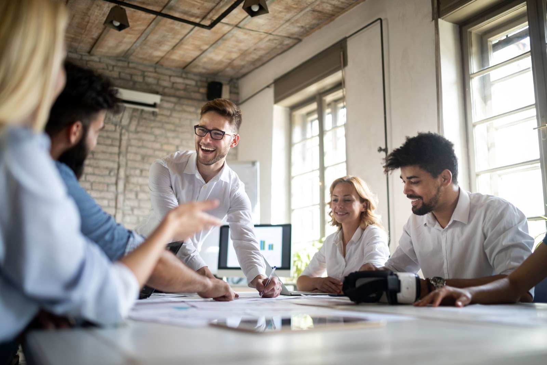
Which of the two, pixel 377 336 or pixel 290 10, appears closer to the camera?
pixel 377 336

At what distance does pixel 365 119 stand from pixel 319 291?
2273 millimetres

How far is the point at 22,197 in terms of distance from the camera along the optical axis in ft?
2.21

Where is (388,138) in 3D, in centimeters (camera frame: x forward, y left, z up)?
(424, -104, 40)

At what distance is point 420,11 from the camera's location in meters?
4.00

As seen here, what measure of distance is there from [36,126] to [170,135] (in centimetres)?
552

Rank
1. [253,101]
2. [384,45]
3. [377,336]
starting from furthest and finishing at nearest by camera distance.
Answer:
[253,101] → [384,45] → [377,336]

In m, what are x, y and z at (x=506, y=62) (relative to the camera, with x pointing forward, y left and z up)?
(3.57, -1.78, 0.91)

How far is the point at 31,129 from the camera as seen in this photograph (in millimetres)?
781

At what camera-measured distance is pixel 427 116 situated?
386 cm

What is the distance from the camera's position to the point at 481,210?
6.67 feet

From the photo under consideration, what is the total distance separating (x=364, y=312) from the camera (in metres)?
1.22

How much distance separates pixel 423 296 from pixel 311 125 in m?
4.31

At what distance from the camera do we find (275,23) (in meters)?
5.02

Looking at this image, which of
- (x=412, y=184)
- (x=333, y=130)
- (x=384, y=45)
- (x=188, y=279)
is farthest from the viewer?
(x=333, y=130)

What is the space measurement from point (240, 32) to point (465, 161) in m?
2.84

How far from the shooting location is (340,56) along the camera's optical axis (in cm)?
483

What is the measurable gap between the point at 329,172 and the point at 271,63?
173 cm

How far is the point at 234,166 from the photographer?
17.7 ft

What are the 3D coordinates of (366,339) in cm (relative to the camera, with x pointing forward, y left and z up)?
(74, -15, -25)

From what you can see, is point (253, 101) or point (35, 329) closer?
point (35, 329)

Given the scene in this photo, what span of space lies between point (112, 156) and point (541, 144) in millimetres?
4629

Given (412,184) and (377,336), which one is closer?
(377,336)
